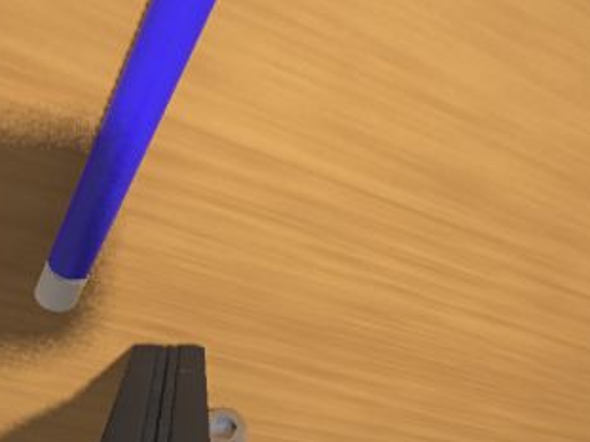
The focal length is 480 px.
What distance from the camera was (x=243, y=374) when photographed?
0.396 feet

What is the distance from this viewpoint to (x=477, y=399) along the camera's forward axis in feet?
0.468

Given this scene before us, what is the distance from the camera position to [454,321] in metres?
0.123

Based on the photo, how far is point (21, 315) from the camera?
98 millimetres

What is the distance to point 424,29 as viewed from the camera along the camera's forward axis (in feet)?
0.267

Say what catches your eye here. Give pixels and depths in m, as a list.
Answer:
- pen (156, 61): 0.067 m

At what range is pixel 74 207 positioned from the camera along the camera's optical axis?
0.078 metres

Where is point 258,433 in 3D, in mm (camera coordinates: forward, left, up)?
(135, 11, -59)

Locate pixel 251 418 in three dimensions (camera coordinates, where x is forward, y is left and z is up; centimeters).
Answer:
(13.1, 1.2, -5.3)

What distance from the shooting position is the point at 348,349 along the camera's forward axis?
122 millimetres

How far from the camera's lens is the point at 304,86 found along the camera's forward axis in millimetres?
82
